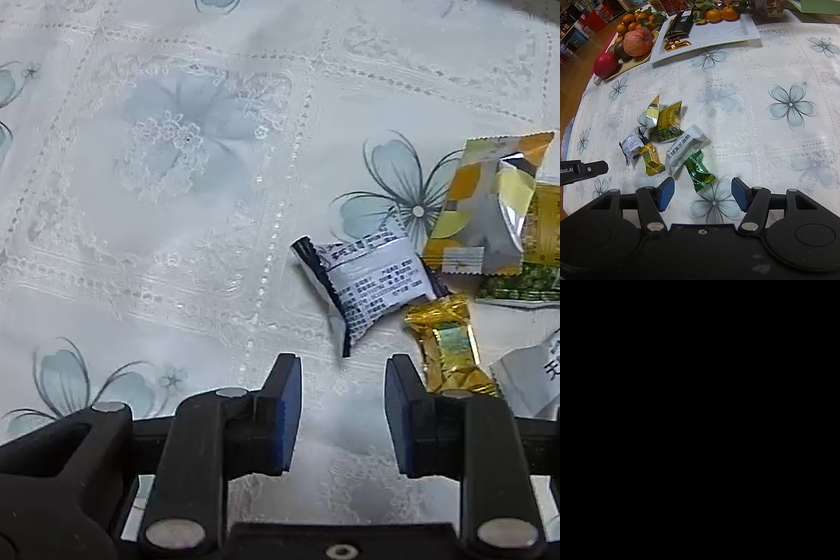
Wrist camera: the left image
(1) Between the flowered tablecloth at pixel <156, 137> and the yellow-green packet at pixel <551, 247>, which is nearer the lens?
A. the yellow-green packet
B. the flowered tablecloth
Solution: A.
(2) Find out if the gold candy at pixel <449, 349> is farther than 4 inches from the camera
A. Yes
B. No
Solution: A.
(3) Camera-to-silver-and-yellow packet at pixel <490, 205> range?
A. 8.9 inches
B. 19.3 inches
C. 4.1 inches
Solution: A.
